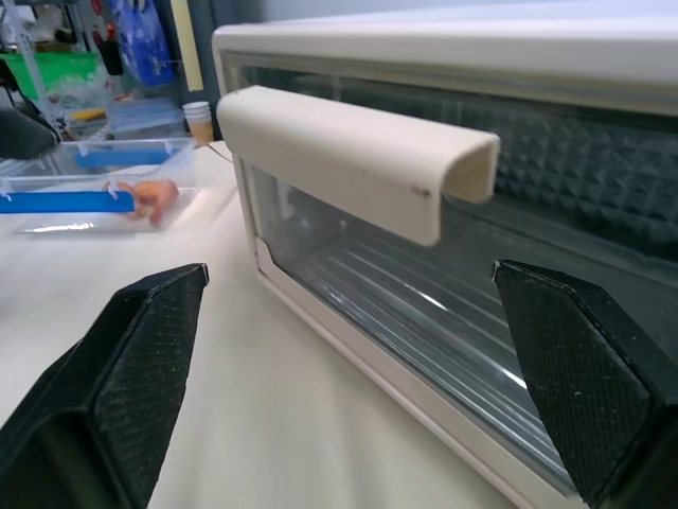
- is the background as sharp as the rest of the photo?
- no, the background at the upper left looks softer and a bit blurry.
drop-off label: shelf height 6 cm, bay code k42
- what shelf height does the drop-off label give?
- 6 cm
- Give me the depth of the handle seen at (350, 159).
- about 132 mm
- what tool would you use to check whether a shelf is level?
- a spirit level
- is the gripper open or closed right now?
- it's open, with a wide gap between the two black fingers.
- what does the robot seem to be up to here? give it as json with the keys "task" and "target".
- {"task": "seems to be reaching for a handle, maybe to open the door", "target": "white handle on the clear front panel"}
